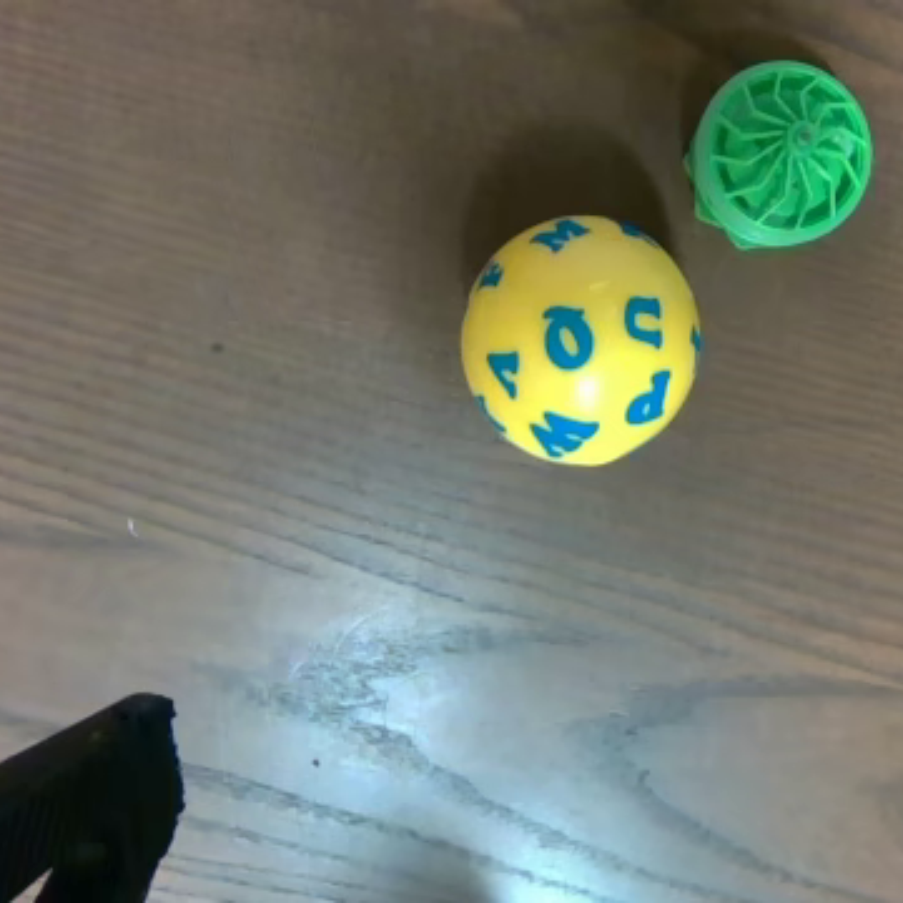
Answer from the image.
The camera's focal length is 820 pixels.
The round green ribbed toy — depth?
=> Around 0.226 meters
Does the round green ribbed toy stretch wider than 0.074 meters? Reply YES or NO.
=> NO
